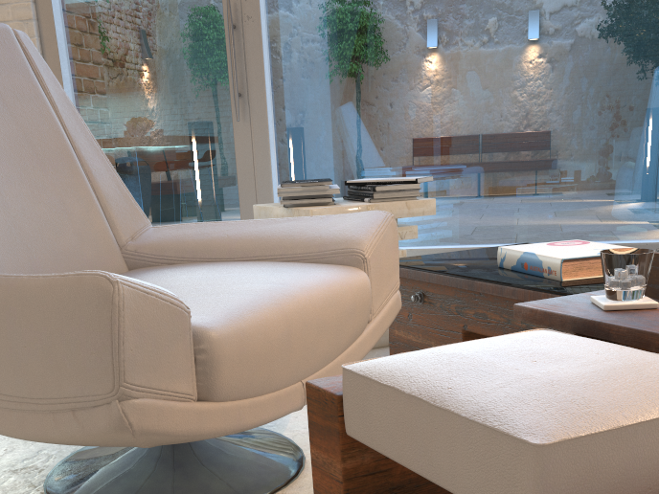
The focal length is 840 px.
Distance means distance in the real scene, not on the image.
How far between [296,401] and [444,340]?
2.84 ft

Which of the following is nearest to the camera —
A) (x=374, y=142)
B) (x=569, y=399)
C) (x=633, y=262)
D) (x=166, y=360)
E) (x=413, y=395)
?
(x=569, y=399)

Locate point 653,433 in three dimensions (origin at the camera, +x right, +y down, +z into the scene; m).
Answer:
(0.33, 0.19, 0.83)

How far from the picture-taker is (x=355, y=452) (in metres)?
1.14

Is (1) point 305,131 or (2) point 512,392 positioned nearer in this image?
(2) point 512,392

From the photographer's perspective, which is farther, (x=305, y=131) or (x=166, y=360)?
(x=305, y=131)

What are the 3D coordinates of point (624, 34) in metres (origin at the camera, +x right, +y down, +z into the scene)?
(1.23, -0.86, 3.74)

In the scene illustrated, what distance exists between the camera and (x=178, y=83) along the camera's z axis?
4199mm

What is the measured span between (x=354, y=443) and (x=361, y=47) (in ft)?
10.1

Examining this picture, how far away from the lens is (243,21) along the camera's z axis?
403cm

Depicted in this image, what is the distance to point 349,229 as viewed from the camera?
1.98m

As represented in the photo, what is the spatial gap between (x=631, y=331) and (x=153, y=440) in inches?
30.5

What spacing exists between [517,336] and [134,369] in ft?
1.84

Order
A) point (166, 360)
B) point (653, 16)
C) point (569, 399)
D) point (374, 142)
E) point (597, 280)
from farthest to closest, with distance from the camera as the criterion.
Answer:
point (374, 142), point (653, 16), point (597, 280), point (166, 360), point (569, 399)

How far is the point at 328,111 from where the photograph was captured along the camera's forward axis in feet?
13.3

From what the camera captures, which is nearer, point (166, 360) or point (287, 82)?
point (166, 360)

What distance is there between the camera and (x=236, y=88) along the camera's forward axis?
4009mm

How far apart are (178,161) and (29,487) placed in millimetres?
2630

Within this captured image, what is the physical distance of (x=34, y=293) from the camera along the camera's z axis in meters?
1.27

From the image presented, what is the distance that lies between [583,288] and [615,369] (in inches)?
40.7

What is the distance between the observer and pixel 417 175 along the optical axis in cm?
399

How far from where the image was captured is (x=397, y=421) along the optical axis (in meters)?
0.99

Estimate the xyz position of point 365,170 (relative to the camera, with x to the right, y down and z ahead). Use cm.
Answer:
(17, -34, 404)
